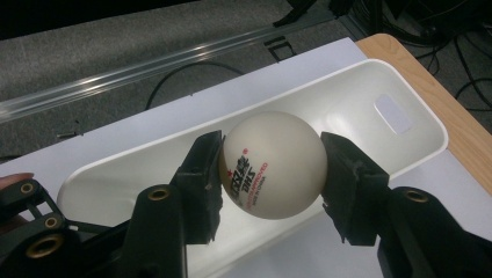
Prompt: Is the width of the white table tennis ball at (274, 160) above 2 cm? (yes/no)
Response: Yes.

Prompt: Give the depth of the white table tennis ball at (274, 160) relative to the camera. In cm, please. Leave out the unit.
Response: 8.1

